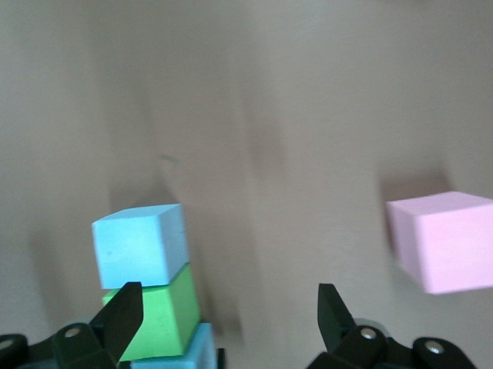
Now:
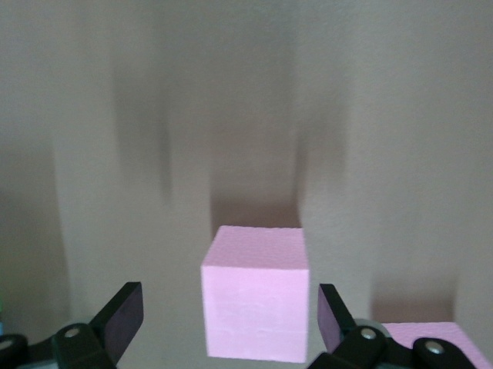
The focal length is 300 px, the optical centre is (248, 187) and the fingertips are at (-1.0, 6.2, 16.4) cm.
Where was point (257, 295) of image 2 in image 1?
[463, 231]
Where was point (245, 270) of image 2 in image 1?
[450, 213]
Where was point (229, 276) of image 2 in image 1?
[439, 220]
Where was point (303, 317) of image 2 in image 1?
out of view
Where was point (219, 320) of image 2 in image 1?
[437, 259]
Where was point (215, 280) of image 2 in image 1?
[429, 226]
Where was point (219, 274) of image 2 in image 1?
[431, 219]
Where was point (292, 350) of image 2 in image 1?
out of view
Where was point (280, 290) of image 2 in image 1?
[480, 223]
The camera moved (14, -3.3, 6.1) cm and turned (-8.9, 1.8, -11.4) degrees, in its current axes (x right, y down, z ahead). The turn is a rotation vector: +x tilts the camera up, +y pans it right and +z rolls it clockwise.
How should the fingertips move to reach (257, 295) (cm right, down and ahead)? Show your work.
Match in image 1: (463, 231)
Lens distortion: small
Corrected for the turn = (463, 231) rotated by (8.9, -1.8, 11.4) degrees = (437, 223)
Shift in x = 437 - 257 = 180 px
Pixels from centre = 437 - 248 = 189 px
Depth = (focal length * move right - pixels from centre * move ahead) / shift = (300 * 14 - 189 * 6.1) / 180 = (4200 - 1152.9) / 180 = 3047.1 / 180 = 16.9 cm
Right of the camera = (x - centre x) * depth / focal length = (257 - 248) * 16.9 / 300 = 0.5 cm
Down from the camera = (y - centre y) * depth / focal length = (295 - 187) * 16.9 / 300 = 6.1 cm
From the fingertips = (right, down, depth) - fingertips = (0.5, 6.1, 16.9) - (-1.0, 6.2, 16.4) = (1.5, -0.1, 0.5) cm
If I closed now, would that point be between the fingertips? yes
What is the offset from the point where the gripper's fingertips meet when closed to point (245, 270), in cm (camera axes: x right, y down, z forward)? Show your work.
Match in image 1: (450, 213)
Lens distortion: small
Corrected for the turn = (450, 213) rotated by (8.9, -1.8, 11.4) degrees = (430, 204)
Shift in x = 430 - 245 = 185 px
Pixels from centre = 430 - 248 = 182 px
Depth = (focal length * move right - pixels from centre * move ahead) / shift = (300 * 14 - 182 * 6.1) / 185 = (4200 - 1110.2) / 185 = 3089.8 / 185 = 16.7 cm
Right of the camera = (x - centre x) * depth / focal length = (245 - 248) * 16.7 / 300 = -0.2 cm
Down from the camera = (y - centre y) * depth / focal length = (270 - 187) * 16.7 / 300 = 4.6 cm
From the fingertips = (right, down, depth) - fingertips = (-0.2, 4.6, 16.7) - (-1.0, 6.2, 16.4) = (0.8, -1.6, 0.3) cm
If I closed now, would that point be between the fingertips? maybe
